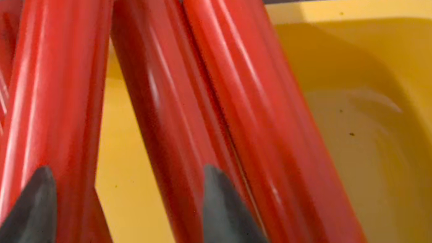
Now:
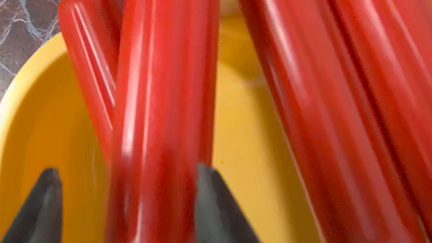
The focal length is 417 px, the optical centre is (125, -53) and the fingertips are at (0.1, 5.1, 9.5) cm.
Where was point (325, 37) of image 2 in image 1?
[181, 62]
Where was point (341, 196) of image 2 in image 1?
[191, 213]
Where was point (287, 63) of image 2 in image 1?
[150, 87]
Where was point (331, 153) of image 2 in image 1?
[182, 172]
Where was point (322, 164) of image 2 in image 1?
[174, 184]
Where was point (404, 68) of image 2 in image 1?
[246, 90]
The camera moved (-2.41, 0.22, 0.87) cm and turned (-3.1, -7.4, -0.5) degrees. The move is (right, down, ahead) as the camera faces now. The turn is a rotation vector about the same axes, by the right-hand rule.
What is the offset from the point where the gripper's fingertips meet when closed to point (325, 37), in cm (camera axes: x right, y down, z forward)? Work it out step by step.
In image 1: (181, 62)
Lens distortion: small
With the camera's turn undone = (181, 62) rotated by (3.1, 7.4, 0.5) degrees = (235, 41)
Parallax in x = 235 - 325 = -90 px
Pixels from centre = 235 - 125 = 110 px
Depth = (focal length * move right - pixels from centre * move ahead) / parallax = (417 * (-2.41) - 110 * 0.87) / (-90) = (-1004.97 - 95.7) / (-90) = -1100.67 / (-90) = 12.2 cm
Right of the camera: about 5.9 cm
Down from the camera: about 2.4 cm
Offset = (right, down, depth) - fingertips = (5.9, 2.4, 12.2) - (0.1, 5.1, 9.5) = (5.8, -2.7, 2.7) cm
Between the fingers? no
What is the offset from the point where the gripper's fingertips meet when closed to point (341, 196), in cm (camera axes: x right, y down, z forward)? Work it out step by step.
In image 1: (191, 213)
Lens distortion: small
With the camera's turn undone = (191, 213) rotated by (3.1, 7.4, 0.5) degrees = (242, 190)
Parallax in x = 242 - 341 = -99 px
Pixels from centre = 242 - 125 = 117 px
Depth = (focal length * move right - pixels from centre * move ahead) / parallax = (417 * (-2.41) - 117 * 0.87) / (-99) = (-1004.97 - 101.79) / (-99) = -1106.76 / (-99) = 11.2 cm
Right of the camera: about 5.9 cm
Down from the camera: about 6.3 cm
Offset = (right, down, depth) - fingertips = (5.9, 6.3, 11.2) - (0.1, 5.1, 9.5) = (5.8, 1.2, 1.7) cm
Between the fingers? no
